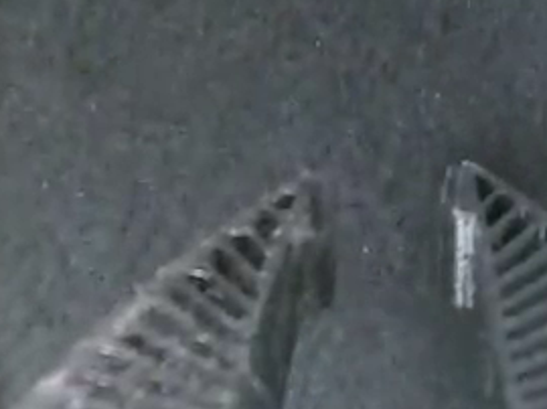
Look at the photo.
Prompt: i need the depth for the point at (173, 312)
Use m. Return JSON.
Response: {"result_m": 0.102}

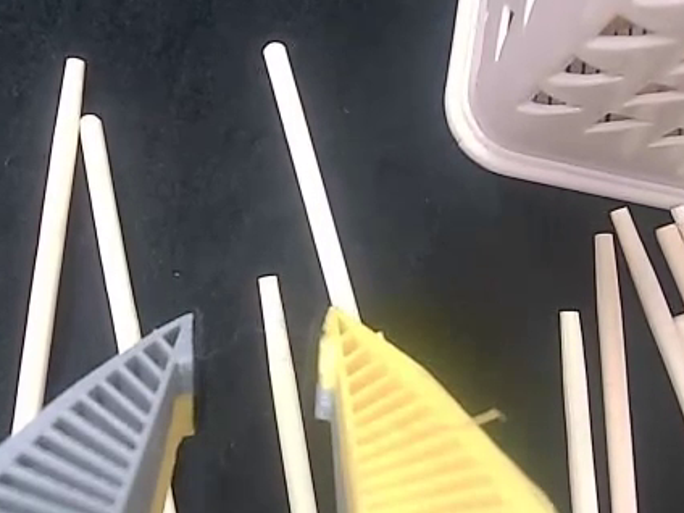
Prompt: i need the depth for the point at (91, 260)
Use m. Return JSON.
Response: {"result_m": 0.170}

